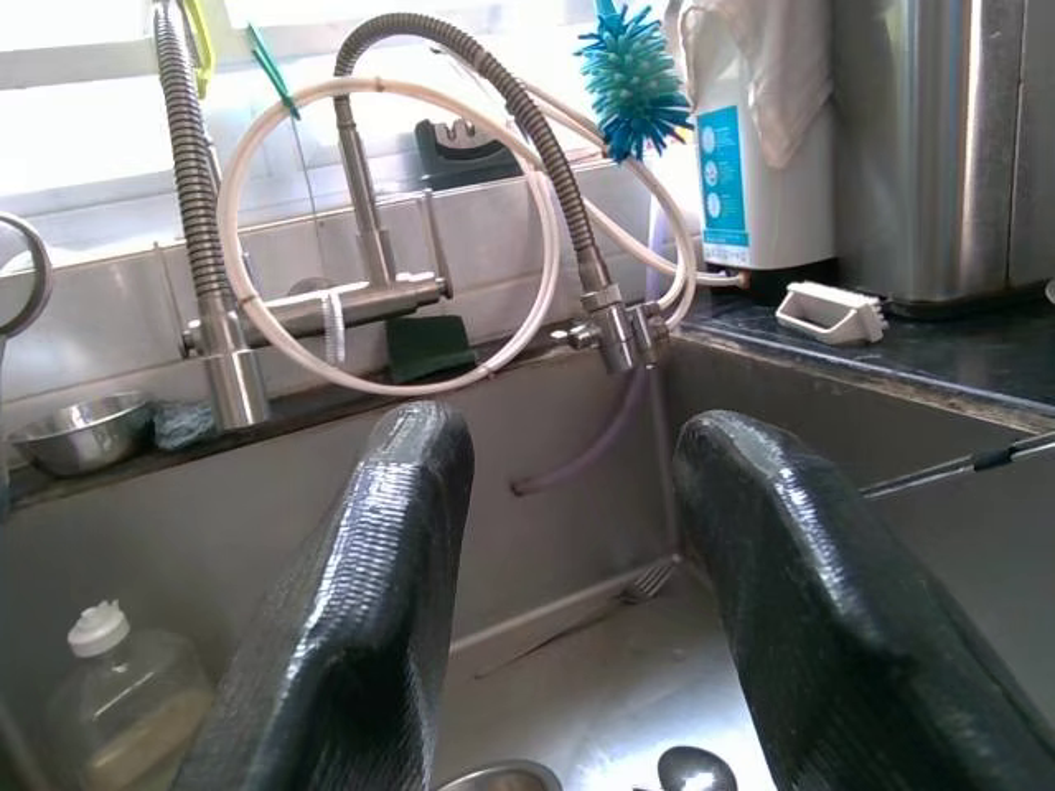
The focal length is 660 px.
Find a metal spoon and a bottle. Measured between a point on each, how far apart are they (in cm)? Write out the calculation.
Metal spoon: at (686, 767), depth ≈ 39.3 cm
Bottle: at (126, 716), depth ≈ 36.5 cm
Gap in the image plane ≈ 32.5 cm
Depth gap = 39.3 − 36.5 = 2.8 cm
Straight-line distance = √(gap in the image plane² + depth gap²) = √(32.5² + 2.8²) = 32.6 cm
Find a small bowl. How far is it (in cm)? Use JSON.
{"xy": [93, 435], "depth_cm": 40.4}
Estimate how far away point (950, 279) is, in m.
0.386
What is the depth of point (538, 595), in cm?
54.1
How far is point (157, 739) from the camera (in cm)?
37.7
